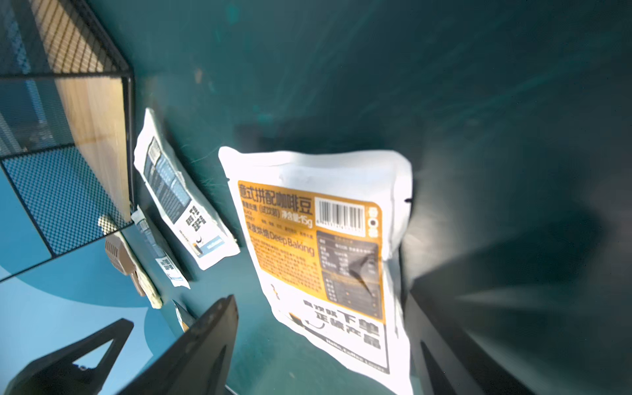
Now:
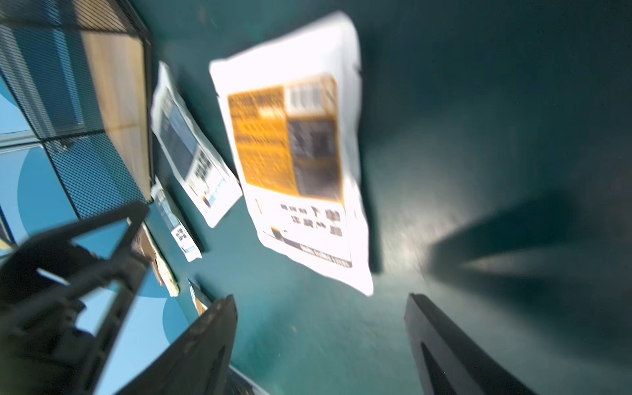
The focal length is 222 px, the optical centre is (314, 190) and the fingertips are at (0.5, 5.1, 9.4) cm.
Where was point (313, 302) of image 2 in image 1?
[315, 361]
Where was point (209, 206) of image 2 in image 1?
[202, 253]
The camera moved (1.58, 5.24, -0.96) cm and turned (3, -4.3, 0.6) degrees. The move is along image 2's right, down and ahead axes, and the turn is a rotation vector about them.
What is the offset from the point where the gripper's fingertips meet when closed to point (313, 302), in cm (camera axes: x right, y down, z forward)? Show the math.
Same point in image 1: (315, 361)
Lens distortion: small
With the camera's turn undone = (315, 361) rotated by (-3, 4.3, -0.6) degrees = (334, 381)
Parallax in y = 381 - 302 = 79 px
Pixels from centre = 381 - 190 = 191 px
Depth = (focal length * move down - pixels from centre * move ahead) / parallax = (222 * 5.24 - 191 * (-0.96)) / 79 = (1163.28 - (-183.36)) / 79 = 1346.64 / 79 = 17.0 cm
Right of the camera ~ -0.1 cm
Down from the camera ~ 8.1 cm
From the fingertips = (right, down, depth) - fingertips = (-0.1, 8.1, 17.0) - (0.5, 5.1, 9.4) = (-0.6, 3.0, 7.6) cm
If I closed now, would that point be between the fingertips? no
